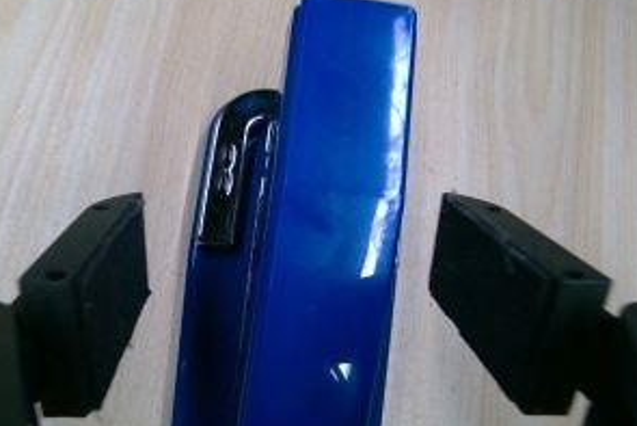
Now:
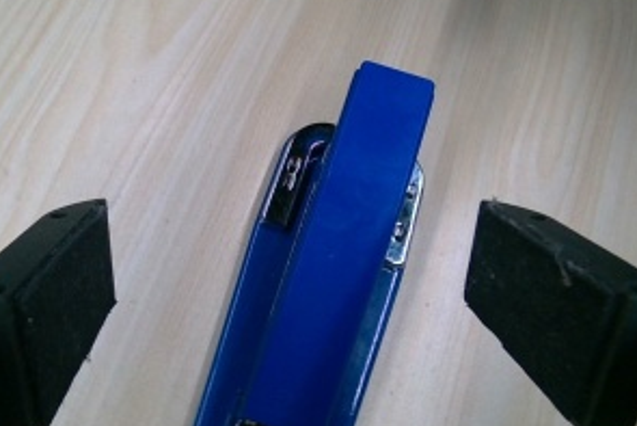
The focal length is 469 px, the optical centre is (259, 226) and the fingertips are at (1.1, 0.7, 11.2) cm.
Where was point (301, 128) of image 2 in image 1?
[228, 102]
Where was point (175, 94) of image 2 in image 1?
[48, 80]
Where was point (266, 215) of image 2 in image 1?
[203, 231]
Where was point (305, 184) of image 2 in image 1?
[247, 183]
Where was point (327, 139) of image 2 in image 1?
[267, 113]
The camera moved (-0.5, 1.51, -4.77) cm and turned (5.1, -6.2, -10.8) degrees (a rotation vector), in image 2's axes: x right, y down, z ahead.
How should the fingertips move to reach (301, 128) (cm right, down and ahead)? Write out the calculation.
Same point in image 1: (228, 102)
Lens distortion: small
Corrected for the turn = (228, 102) rotated by (-5.1, 6.2, 10.8) degrees = (298, 147)
Parallax in y = 147 - 128 = 19 px
Pixels from centre = 147 - 226 = -79 px
Depth = (focal length · move down - pixels from centre · move ahead) / parallax = (469 · 1.51 - (-79) · (-4.77)) / 19 = (708.19 - 376.83) / 19 = 331.36 / 19 = 17.4 cm
Right of the camera = (x - centre x) · depth / focal length = (301 - 259) · 17.4 / 469 = 1.6 cm
Down from the camera = (y - centre y) · depth / focal length = (128 - 226) · 17.4 / 469 = -3.6 cm
Offset = (right, down, depth) - fingertips = (1.6, -3.6, 17.4) - (1.1, 0.7, 11.2) = (0.5, -4.3, 6.2) cm
Would closing now pinch that exact spot? no
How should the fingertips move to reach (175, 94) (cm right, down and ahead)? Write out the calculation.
Same point in image 1: (48, 80)
Lens distortion: small
Corrected for the turn = (48, 80) rotated by (-5.1, 6.2, 10.8) degrees = (136, 99)
Parallax in x = 136 - 175 = -39 px
Pixels from centre = 136 - 259 = -123 px
Depth = (focal length · move right - pixels from centre · move ahead) / parallax = (469 · (-0.5) - (-123) · (-4.77)) / (-39) = (-234.5 - 586.71) / (-39) = -821.21 / (-39) = 21.1 cm
Right of the camera = (x - centre x) · depth / focal length = (175 - 259) · 21.1 / 469 = -3.8 cm
Down from the camera = (y - centre y) · depth / focal length = (94 - 226) · 21.1 / 469 = -5.9 cm
Offset = (right, down, depth) - fingertips = (-3.8, -5.9, 21.1) - (1.1, 0.7, 11.2) = (-4.9, -6.6, 9.9) cm
Would closing now pinch that exact spot? no
